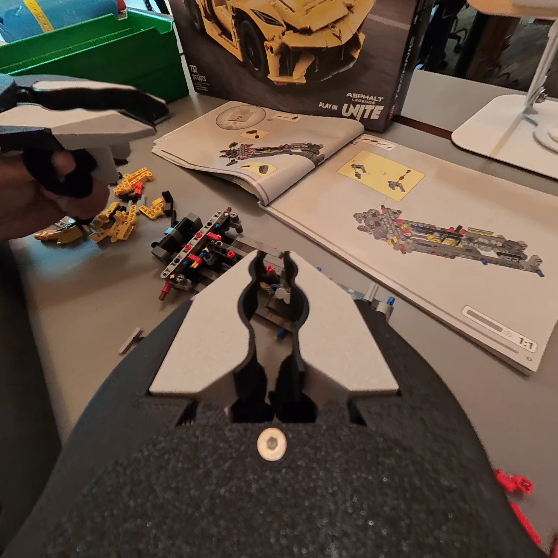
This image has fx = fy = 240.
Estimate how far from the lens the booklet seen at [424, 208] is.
25.2 cm from the camera.

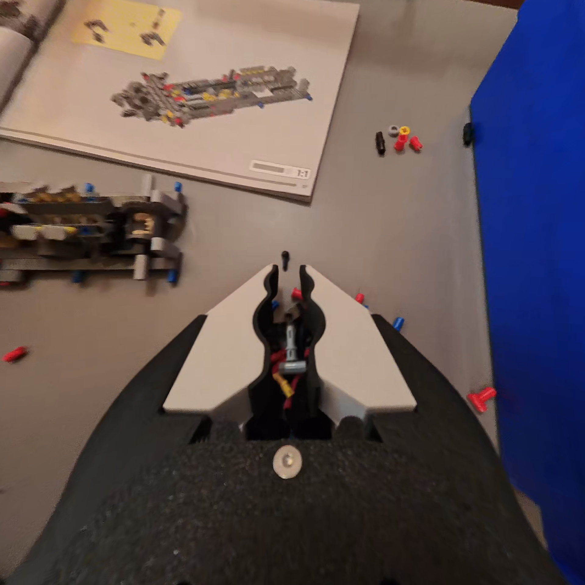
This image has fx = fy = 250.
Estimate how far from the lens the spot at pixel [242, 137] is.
19.1 cm from the camera.

